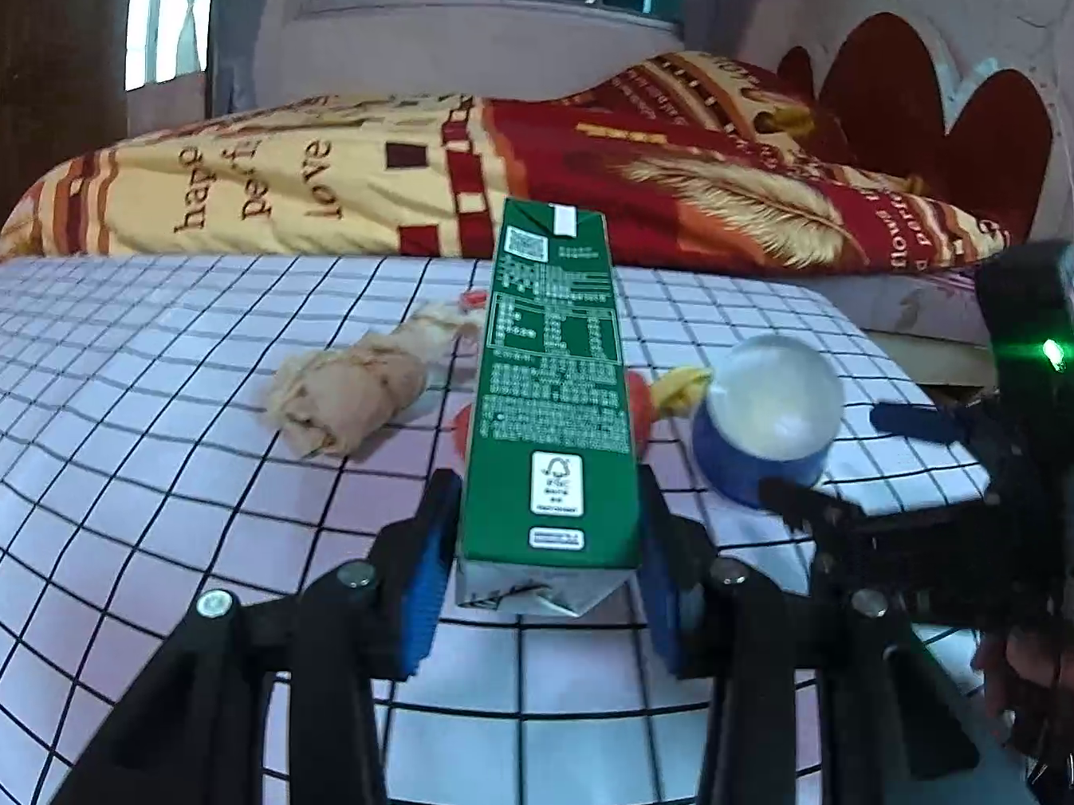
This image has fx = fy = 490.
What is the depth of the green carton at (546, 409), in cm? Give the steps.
True span ≈ 3.7 cm
Opposite edges: (471, 407), (632, 413)
Span in the image = √((632 − 471)² + (413 − 407)²) = 161 px
Distance = focal length × true span / span in the image = 490 × 3.7 / 161 = 11.3 cm
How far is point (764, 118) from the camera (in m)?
1.14
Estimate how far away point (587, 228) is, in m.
0.16
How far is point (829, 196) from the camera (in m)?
0.56
